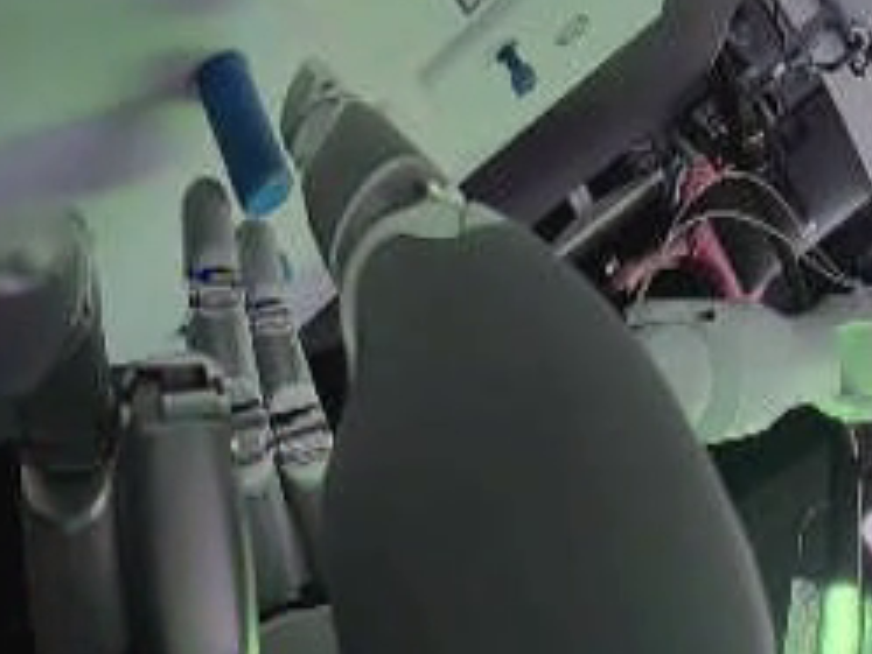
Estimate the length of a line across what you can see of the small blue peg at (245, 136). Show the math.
Real size ~ 4.5 cm
Edges: (215, 54), (273, 211)
Apparent size = sqrt((273 - 215)**2 + (211 - 54)**2) = 167 px
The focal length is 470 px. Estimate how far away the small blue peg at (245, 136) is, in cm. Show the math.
Depth = focal length * real size / apparent size = 470 * 4.5 / 167 = 12.7 cm
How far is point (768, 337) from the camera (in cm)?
35.3
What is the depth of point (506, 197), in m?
0.469
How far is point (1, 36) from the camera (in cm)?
8.1
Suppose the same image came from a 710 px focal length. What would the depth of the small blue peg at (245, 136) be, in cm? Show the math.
Depth = focal length * real size / apparent size = 710 * 4.5 / 167 = 19.1 cm
